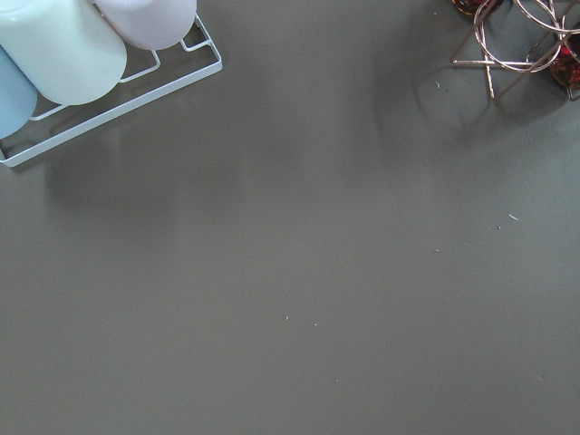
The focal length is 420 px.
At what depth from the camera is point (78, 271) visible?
379 mm

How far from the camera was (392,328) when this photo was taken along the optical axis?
386 millimetres

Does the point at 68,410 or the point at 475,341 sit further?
the point at 475,341

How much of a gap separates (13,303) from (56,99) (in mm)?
185

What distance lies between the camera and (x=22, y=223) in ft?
1.262

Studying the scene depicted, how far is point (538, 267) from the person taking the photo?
1.341 ft

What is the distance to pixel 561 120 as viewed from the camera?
445 mm

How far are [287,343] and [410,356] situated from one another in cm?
11.2

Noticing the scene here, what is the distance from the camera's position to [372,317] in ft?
1.268

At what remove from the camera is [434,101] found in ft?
1.440

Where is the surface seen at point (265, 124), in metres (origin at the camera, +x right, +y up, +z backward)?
(-0.024, 0.095, -0.421)

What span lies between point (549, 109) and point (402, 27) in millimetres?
179

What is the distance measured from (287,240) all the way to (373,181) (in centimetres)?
10.4

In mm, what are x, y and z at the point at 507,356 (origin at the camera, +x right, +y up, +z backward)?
(200, -126, -388)

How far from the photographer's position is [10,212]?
1.266 feet

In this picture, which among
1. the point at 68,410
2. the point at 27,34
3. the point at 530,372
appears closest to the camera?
the point at 27,34

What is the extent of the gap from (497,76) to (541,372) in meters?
0.301

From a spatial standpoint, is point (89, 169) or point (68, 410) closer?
point (68, 410)

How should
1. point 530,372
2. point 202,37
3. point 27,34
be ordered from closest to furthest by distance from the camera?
1. point 27,34
2. point 530,372
3. point 202,37

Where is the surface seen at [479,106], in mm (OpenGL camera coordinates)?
(198, 119, -441)

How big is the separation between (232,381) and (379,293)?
153 millimetres

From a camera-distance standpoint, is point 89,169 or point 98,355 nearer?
point 98,355

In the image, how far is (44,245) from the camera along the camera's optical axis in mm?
382
